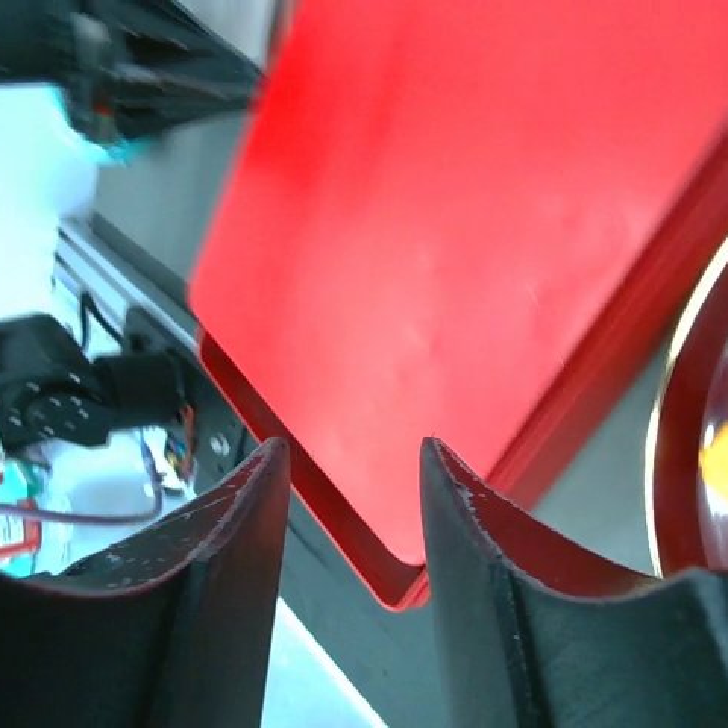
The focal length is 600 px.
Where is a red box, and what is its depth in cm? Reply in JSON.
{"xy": [481, 197], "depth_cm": 20.1}
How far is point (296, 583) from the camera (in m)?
0.404
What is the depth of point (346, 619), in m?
0.370
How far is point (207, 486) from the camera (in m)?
0.473
